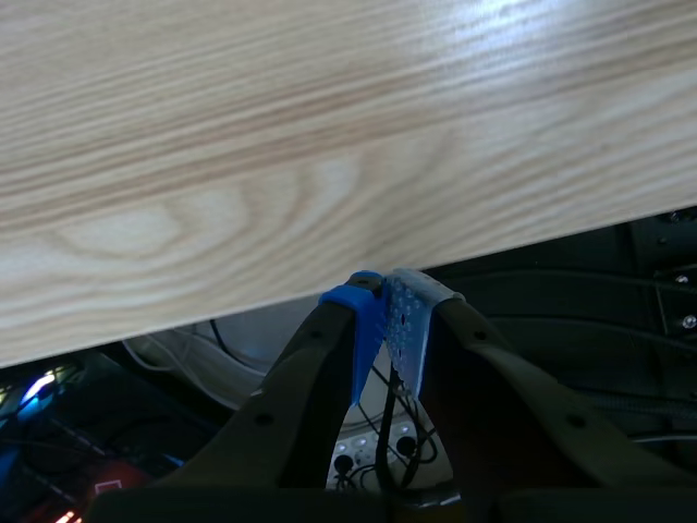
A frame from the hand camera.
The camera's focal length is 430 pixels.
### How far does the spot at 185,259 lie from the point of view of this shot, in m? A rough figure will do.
0.12

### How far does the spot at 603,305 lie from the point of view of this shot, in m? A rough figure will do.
0.33

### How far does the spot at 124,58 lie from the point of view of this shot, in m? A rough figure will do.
0.12

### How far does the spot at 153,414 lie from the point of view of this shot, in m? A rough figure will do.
0.82

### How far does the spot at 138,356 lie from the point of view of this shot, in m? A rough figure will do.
0.84

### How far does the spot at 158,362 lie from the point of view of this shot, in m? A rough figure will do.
0.87

